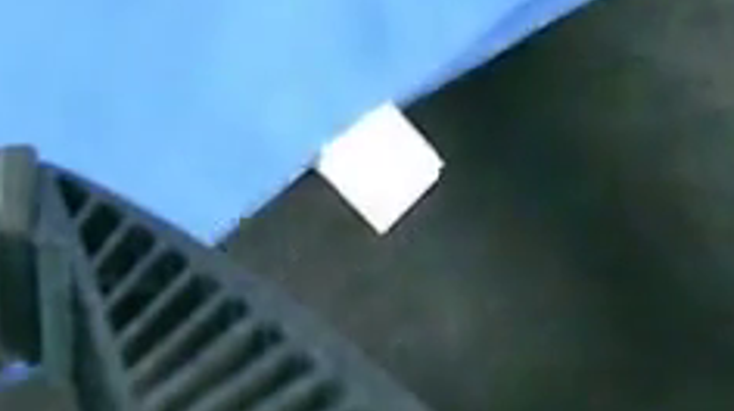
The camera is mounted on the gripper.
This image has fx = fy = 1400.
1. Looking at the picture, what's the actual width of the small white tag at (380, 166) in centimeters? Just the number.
1.6
